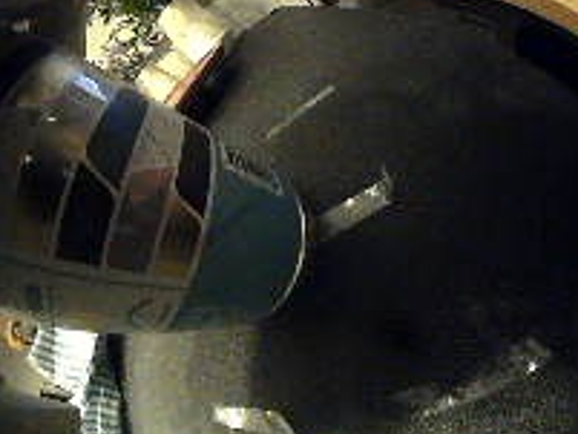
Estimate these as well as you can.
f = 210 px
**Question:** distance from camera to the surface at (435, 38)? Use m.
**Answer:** 0.081 meters

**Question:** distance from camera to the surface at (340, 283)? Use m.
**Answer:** 0.072 meters

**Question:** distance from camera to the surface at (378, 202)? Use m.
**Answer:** 0.073 meters

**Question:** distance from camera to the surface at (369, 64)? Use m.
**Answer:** 0.105 meters

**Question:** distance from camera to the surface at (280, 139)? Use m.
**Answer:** 0.128 meters

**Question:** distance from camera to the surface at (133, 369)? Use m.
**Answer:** 0.148 meters

